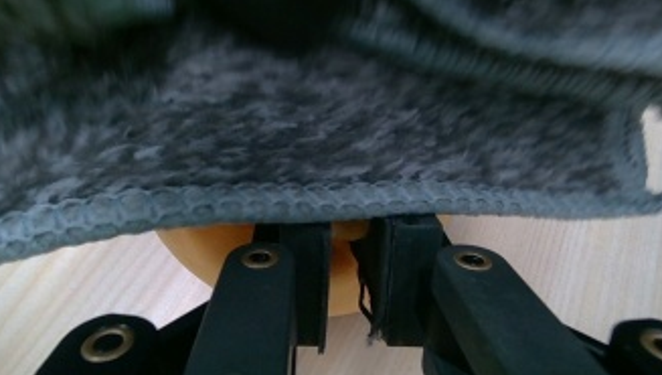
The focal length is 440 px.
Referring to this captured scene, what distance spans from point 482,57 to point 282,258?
0.05 m

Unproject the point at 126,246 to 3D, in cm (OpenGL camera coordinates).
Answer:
(-10.0, -2.9, -21.0)

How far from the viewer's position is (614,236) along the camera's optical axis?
0.21m

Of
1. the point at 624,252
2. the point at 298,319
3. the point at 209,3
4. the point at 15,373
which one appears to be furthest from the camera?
the point at 624,252

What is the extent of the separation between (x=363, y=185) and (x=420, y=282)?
0.82 inches

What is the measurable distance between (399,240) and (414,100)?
0.03 meters

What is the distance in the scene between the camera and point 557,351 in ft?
0.19

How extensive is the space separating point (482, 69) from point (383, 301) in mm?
47

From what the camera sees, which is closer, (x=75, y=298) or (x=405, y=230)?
(x=405, y=230)

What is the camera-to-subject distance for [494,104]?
0.09 metres

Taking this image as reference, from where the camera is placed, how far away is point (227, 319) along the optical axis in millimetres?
60

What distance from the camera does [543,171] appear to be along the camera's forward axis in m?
0.10

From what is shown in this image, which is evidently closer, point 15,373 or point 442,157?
point 442,157

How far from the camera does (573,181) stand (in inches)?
4.18

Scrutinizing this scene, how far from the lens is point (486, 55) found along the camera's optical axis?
0.267ft

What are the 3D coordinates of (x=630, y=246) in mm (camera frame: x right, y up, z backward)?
(136, -26, -208)

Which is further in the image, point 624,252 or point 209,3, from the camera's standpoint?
point 624,252

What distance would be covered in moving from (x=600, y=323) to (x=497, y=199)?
0.12 metres

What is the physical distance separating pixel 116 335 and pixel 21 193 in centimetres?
3.3

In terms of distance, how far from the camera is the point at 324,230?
0.08 metres

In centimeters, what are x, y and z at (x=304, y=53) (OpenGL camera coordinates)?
(-0.5, 2.3, -7.4)

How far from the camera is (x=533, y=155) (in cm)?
10.1

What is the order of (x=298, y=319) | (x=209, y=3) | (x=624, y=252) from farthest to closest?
(x=624, y=252) → (x=298, y=319) → (x=209, y=3)
